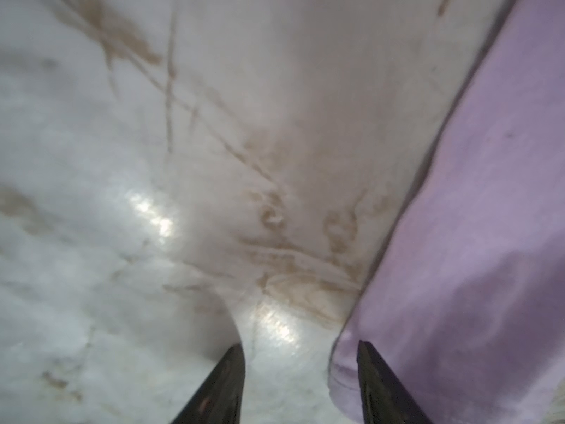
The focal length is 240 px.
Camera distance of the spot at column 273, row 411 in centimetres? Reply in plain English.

The image puts the spot at column 273, row 411 at a depth of 10.7 cm.

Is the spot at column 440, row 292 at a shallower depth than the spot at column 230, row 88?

no

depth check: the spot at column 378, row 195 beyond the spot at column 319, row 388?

no

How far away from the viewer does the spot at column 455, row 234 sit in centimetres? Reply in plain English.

From the lens, the spot at column 455, row 234 is about 9.2 cm away.

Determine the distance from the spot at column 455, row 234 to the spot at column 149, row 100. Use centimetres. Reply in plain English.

From the spot at column 455, row 234 to the spot at column 149, row 100 it is 11.4 cm.

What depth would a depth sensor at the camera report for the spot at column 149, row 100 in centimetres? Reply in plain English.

From where the picture was taken, the spot at column 149, row 100 is about 6.5 cm away.

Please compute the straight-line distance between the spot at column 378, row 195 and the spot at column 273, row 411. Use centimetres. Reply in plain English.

The 3D distance between the spot at column 378, row 195 and the spot at column 273, row 411 comes to 10.3 cm.

